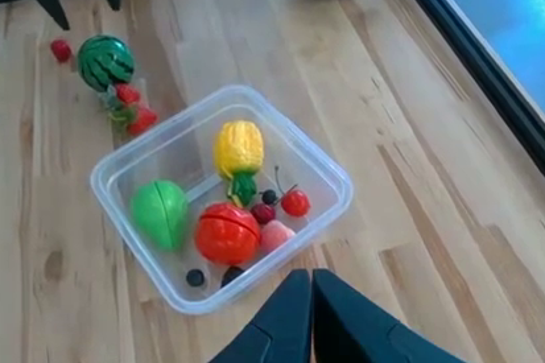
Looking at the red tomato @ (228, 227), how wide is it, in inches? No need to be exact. Around 2 inches across.
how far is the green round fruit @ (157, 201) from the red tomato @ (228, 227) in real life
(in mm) About 71 millimetres apart.
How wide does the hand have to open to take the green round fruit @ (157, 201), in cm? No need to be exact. Somewhere near 5 centimetres.
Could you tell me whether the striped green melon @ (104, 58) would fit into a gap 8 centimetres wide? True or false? true
